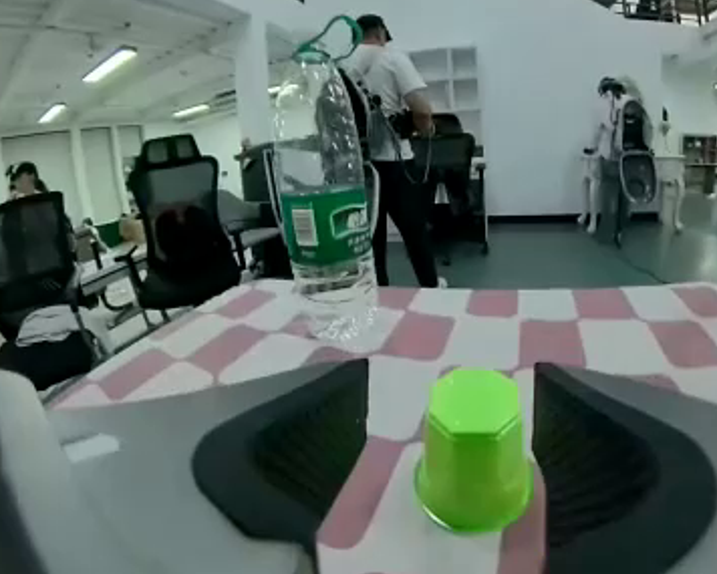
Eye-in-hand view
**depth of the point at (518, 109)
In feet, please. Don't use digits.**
seven feet

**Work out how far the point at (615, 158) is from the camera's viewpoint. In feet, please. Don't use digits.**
five feet

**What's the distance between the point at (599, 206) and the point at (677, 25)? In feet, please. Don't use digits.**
eleven feet

